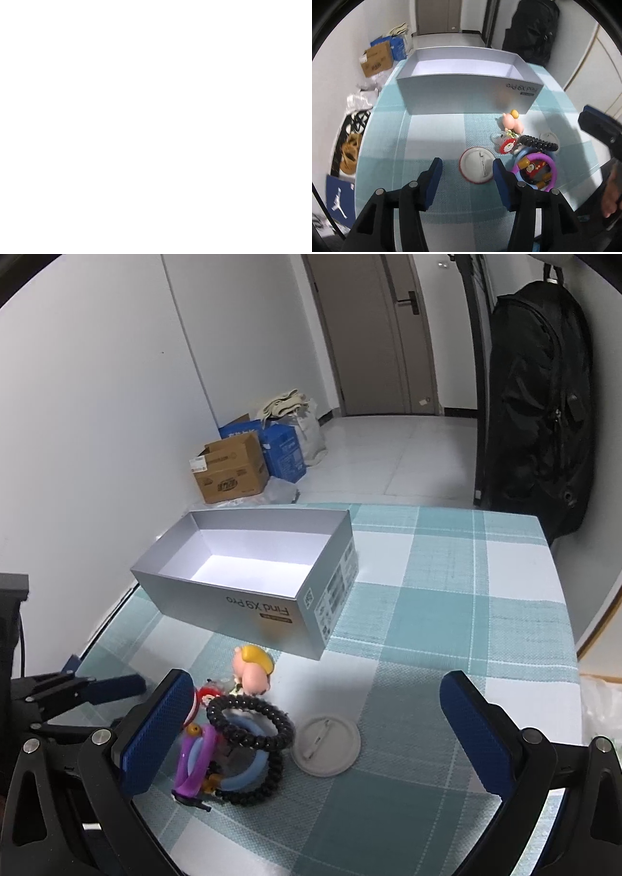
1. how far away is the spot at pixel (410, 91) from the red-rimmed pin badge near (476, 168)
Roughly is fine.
11cm
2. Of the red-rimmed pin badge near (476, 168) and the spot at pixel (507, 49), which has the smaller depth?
the red-rimmed pin badge near (476, 168)
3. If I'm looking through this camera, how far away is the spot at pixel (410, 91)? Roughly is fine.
12cm
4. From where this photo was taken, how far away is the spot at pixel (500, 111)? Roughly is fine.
16cm
